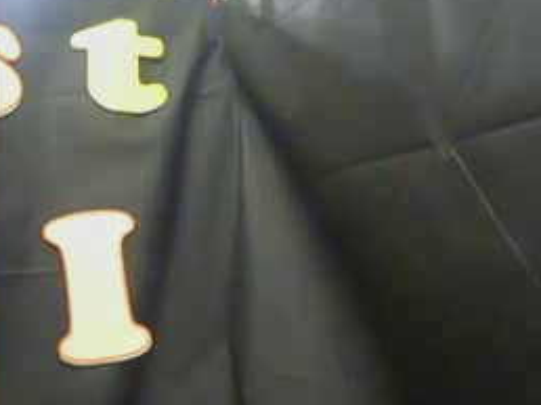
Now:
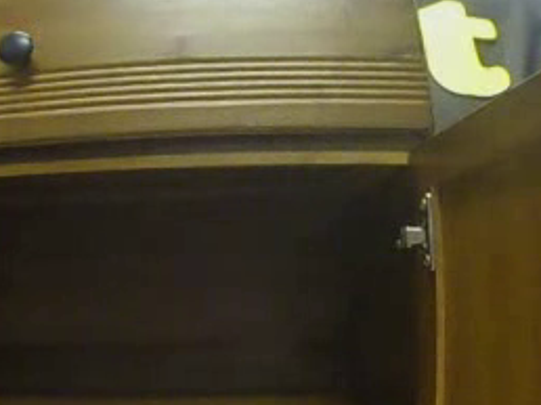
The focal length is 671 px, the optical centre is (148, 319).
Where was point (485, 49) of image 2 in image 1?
[148, 66]
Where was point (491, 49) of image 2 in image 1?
[154, 66]
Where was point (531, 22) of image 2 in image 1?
[203, 39]
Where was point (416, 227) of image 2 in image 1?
out of view
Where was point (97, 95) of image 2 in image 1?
out of view
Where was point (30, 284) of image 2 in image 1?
out of view
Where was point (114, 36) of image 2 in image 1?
out of view
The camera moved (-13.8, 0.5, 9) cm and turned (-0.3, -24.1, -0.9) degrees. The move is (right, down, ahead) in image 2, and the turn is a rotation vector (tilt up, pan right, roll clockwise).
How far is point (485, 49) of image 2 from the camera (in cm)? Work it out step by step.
In image 1: (148, 66)
Lens distortion: too large to triangulate
Depth ≈ 117.3 cm
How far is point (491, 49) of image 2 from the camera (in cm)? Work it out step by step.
In image 1: (154, 66)
Lens distortion: too large to triangulate
Depth ≈ 117.4 cm
